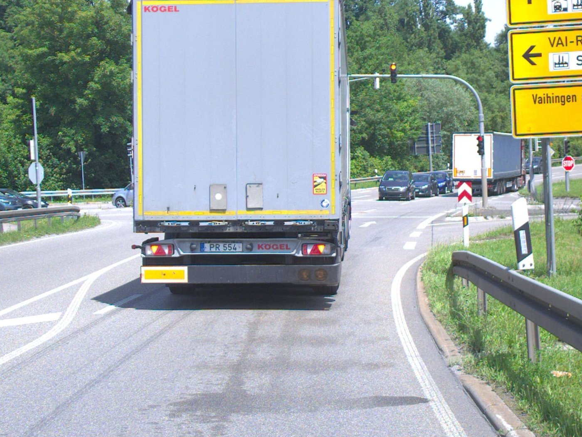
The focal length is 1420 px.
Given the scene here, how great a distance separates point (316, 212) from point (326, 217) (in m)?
0.13

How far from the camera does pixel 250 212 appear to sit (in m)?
16.9

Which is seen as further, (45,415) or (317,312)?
(317,312)

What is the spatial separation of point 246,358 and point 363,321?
402 centimetres

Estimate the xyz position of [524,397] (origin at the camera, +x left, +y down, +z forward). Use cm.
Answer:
(-160, 122, 980)

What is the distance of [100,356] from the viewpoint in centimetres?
1295

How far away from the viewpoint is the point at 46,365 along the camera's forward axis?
12186 mm

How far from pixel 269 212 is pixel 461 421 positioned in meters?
7.72

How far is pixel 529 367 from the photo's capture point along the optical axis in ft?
35.7

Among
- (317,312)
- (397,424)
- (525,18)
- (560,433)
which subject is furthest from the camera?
(525,18)

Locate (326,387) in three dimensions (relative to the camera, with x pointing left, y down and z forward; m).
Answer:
(-0.27, 1.31, 11.13)

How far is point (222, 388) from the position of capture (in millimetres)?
10822

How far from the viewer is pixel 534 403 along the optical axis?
943cm

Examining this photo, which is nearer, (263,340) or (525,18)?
(263,340)

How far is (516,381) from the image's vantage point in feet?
33.7

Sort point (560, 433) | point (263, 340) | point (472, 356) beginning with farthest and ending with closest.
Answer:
point (263, 340), point (472, 356), point (560, 433)

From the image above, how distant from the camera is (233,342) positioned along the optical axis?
1411cm

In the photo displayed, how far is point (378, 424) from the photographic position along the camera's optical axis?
9.26 meters

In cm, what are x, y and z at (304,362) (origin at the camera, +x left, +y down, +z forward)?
(-11, 125, 1245)

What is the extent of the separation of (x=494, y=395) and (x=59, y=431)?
10.4 feet

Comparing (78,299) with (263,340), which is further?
(78,299)

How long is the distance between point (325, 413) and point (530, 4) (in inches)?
471

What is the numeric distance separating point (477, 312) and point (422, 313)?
186 centimetres
